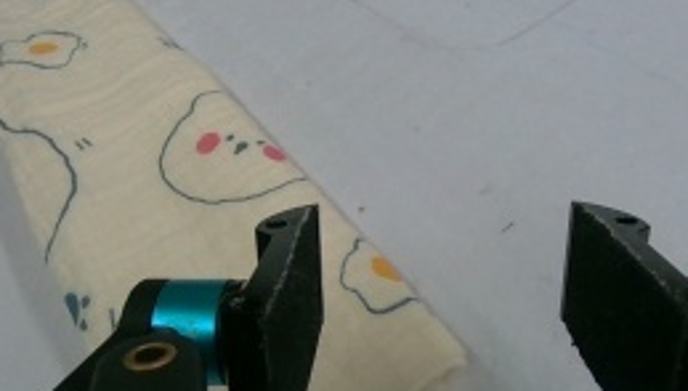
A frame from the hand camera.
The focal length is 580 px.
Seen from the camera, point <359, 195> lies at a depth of 0.18 metres.
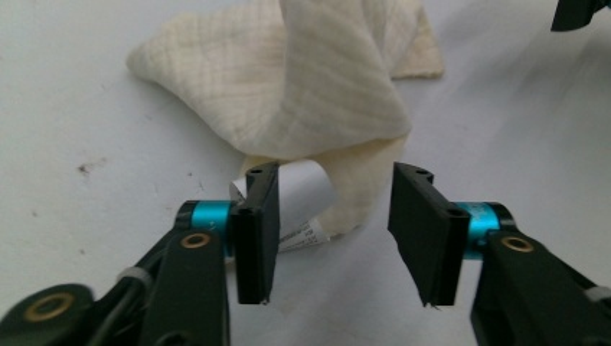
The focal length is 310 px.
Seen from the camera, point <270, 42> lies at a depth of 0.19 metres.
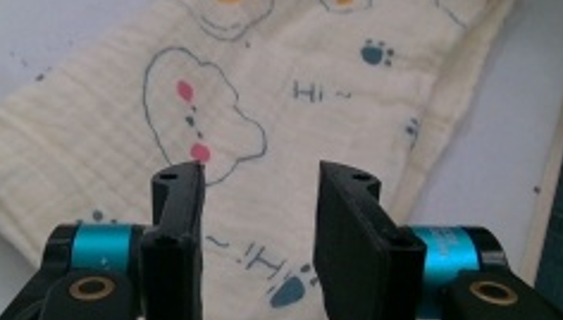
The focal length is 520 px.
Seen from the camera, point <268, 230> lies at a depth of 0.18 metres.
